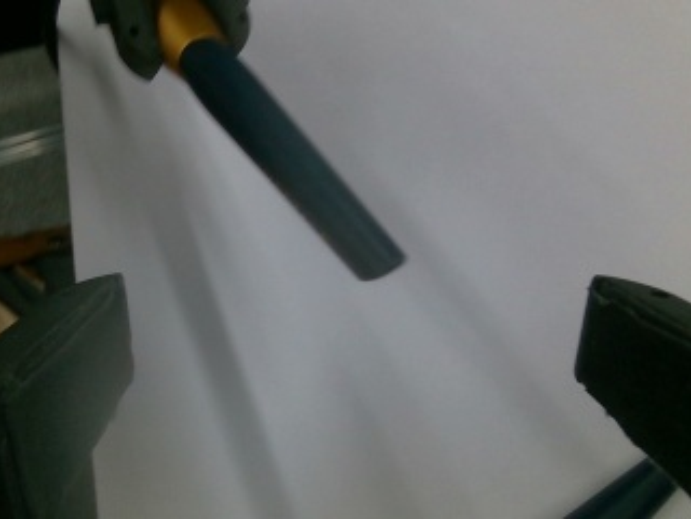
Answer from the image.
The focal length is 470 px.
* **the spot at (586,182) depth from viewpoint (meters):** 0.262
* **farther from lens, the spot at (303,187) or the spot at (473,342):** spot at (473,342)
* **the spot at (137,474) or the spot at (402,336) nearer camera:** spot at (137,474)
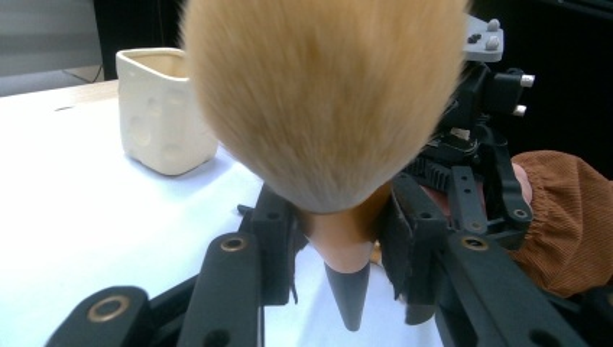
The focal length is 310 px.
* **the spot at (450,260) depth from viewpoint (meters):** 0.067
* **farther from lens, the spot at (156,272) or the spot at (463,273):** spot at (156,272)
* **the spot at (433,143) or the spot at (148,26) nearer camera:** spot at (433,143)
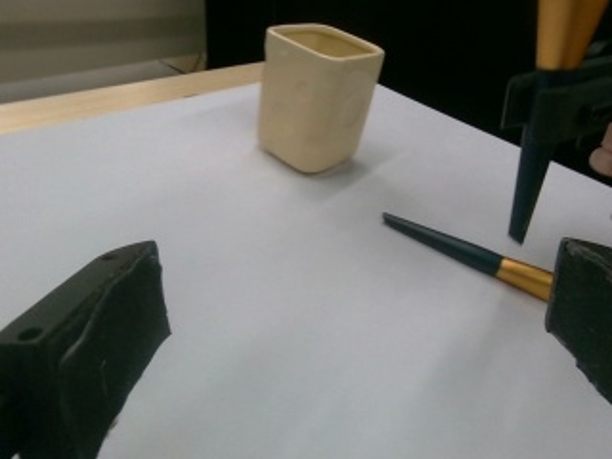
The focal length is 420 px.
* **the spot at (559,167) depth from viewpoint (meters):** 0.502
* **farther from lens, the spot at (570,182) or the spot at (67,303):** spot at (570,182)
* **the spot at (417,358) or the spot at (377,62) nearer camera:** spot at (417,358)
